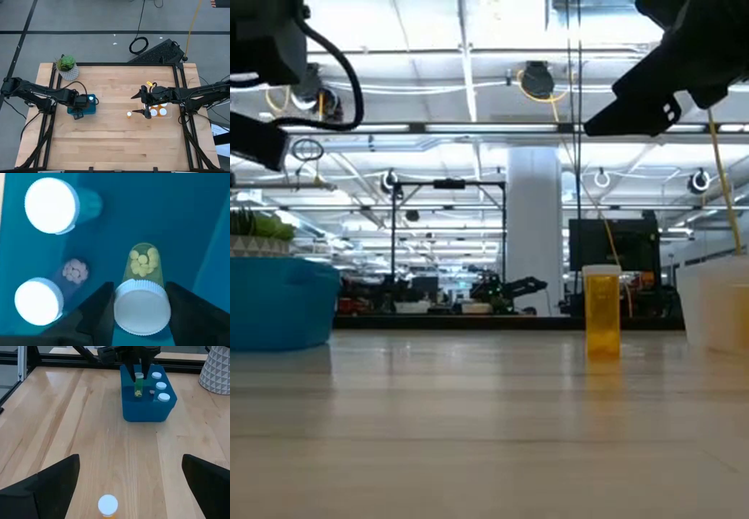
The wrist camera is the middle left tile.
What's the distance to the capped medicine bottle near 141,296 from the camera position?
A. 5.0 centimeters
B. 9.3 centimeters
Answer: B.
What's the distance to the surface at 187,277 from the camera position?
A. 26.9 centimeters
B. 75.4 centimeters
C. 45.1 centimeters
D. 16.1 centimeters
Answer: D.
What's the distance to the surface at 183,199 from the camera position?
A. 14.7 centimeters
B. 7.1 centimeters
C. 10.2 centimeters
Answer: A.
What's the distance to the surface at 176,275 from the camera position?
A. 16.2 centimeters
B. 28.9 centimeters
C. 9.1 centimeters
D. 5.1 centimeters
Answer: A.
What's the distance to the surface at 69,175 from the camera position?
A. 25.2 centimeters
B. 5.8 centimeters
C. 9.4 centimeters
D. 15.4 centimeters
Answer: D.
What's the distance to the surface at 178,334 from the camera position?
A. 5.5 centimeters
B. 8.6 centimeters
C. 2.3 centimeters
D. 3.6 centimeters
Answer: B.
